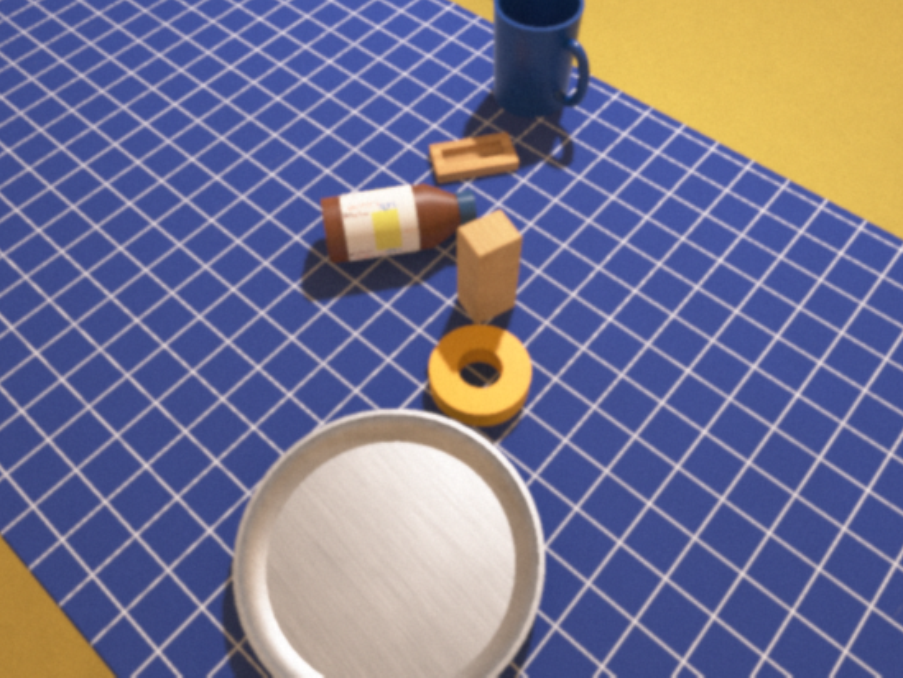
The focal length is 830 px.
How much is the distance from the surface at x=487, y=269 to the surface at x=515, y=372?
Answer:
7.4 cm
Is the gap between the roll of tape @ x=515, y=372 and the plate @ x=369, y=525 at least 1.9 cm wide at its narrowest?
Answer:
no
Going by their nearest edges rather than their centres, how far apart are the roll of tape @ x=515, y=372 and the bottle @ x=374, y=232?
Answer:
7.7 cm
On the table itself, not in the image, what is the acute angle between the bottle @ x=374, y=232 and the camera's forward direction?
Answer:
79°
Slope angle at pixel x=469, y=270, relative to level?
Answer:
90°
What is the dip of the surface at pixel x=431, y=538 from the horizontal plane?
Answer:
0°
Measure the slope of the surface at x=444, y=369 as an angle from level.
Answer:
0°
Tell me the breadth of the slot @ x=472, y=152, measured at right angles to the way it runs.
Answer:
1.8 cm
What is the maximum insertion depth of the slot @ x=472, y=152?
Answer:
0.7 cm
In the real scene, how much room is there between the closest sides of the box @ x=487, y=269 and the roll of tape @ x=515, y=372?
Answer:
1.1 cm
